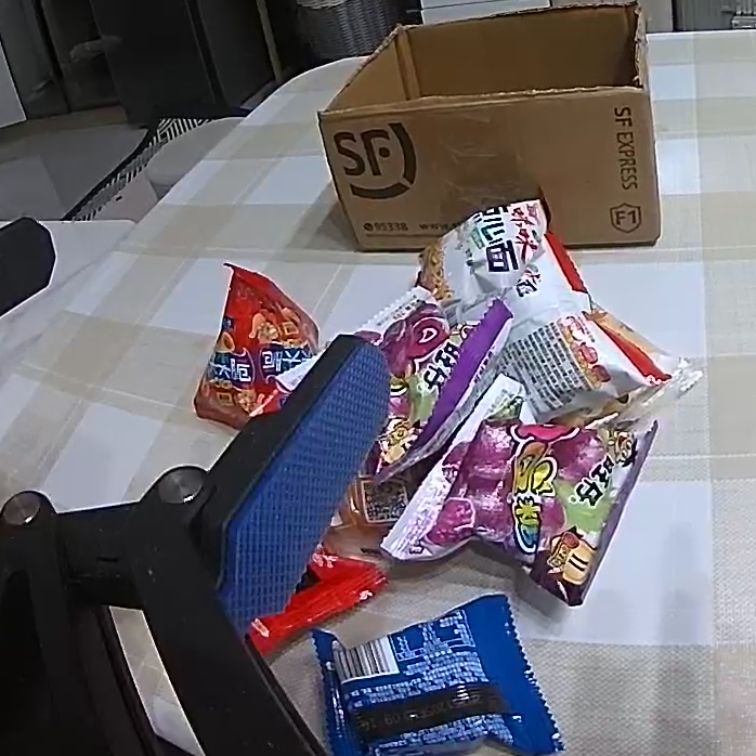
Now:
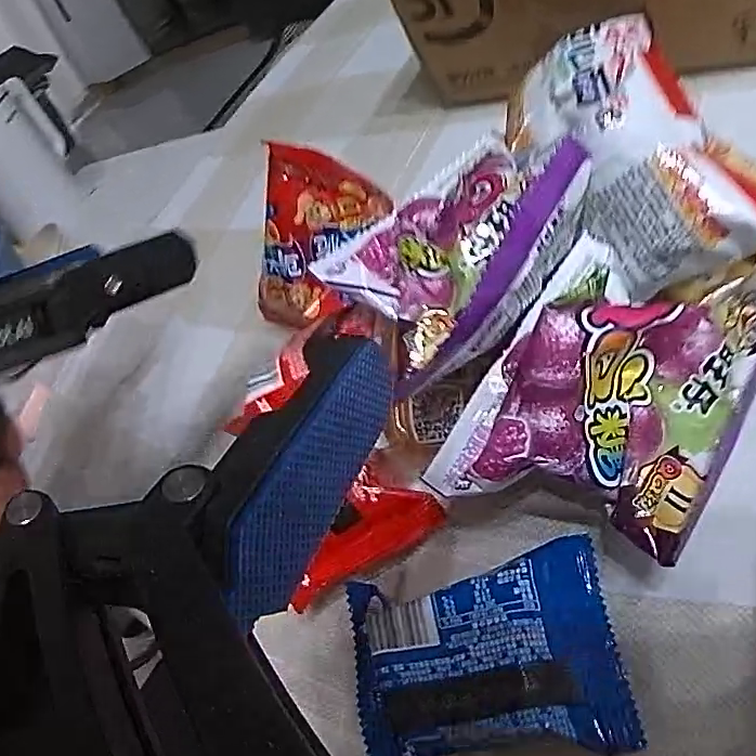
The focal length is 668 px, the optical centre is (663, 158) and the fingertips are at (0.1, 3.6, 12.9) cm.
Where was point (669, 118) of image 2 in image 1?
[568, 291]
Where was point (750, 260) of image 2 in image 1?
[621, 399]
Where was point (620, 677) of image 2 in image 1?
[538, 696]
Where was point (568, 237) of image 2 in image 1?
[491, 374]
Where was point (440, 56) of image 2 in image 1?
[361, 207]
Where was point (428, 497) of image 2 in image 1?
[374, 567]
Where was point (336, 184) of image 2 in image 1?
[279, 308]
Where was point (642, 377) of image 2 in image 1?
[548, 477]
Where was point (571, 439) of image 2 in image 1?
[503, 515]
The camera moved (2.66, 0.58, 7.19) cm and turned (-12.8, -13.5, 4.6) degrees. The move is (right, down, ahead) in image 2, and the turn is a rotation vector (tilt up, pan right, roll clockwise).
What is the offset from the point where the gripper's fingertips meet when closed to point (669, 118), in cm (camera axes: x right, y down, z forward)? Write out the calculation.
Same point in image 1: (568, 291)
Lens distortion: small
Corrected for the turn = (568, 291) rotated by (12.8, 13.5, -4.6) degrees = (732, 140)
Disparity in x = 732 - 669 = 63 px
Pixels from centre = 732 - 663 = 69 px
Depth = (focal length * move right - pixels from centre * move ahead) / disparity = (668 * 2.66 - 69 * 7.19) / 63 = (1776.88 - 496.11) / 63 = 1280.77 / 63 = 20.3 cm
Right of the camera = (x - centre x) * depth / focal length = (669 - 663) * 20.3 / 668 = 0.2 cm
Down from the camera = (y - centre y) * depth / focal length = (118 - 158) * 20.3 / 668 = -1.2 cm
From the fingertips = (right, down, depth) - fingertips = (0.2, -1.2, 20.3) - (0.1, 3.6, 12.9) = (0.1, -4.8, 7.4) cm
Would the fingertips close on that exact spot? no
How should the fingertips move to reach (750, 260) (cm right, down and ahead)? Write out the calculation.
Same point in image 1: (621, 399)
Lens distortion: small
Corrected for the turn = (621, 399) rotated by (12.8, 13.5, -4.6) degrees = (791, 239)
Disparity in x = 791 - 750 = 41 px
Pixels from centre = 791 - 663 = 128 px
Depth = (focal length * move right - pixels from centre * move ahead) / disparity = (668 * 2.66 - 128 * 7.19) / 41 = (1776.88 - 920.32) / 41 = 856.56 / 41 = 20.9 cm
Right of the camera = (x - centre x) * depth / focal length = (750 - 663) * 20.9 / 668 = 2.7 cm
Down from the camera = (y - centre y) * depth / focal length = (260 - 158) * 20.9 / 668 = 3.2 cm
From the fingertips = (right, down, depth) - fingertips = (2.7, 3.2, 20.9) - (0.1, 3.6, 12.9) = (2.6, -0.4, 8.0) cm
Would the fingertips close on that exact spot? no
